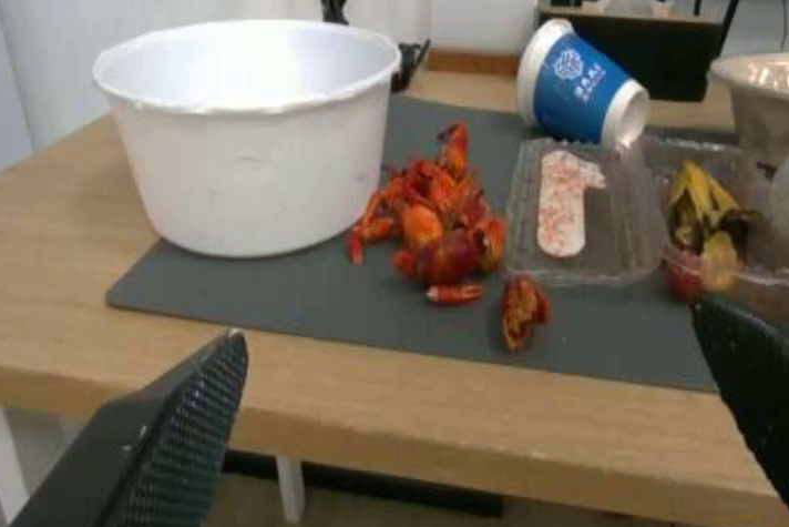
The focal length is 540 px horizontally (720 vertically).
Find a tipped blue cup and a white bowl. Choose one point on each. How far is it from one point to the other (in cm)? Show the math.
Tipped blue cup: pixel (582, 87), depth: about 49.6 cm
White bowl: pixel (247, 130), depth: about 30.6 cm
Offset in the image plane: about 25.5 cm
Depth offset = 49.6 - 30.6 = 19.0 cm
Straight-line distance = sqrt(offset in the image plane^2 + depth offset^2) = sqrt(25.5^2 + 19.0^2) = 31.8 cm
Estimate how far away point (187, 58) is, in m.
0.440
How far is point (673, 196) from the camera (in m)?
0.405
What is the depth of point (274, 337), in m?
0.296
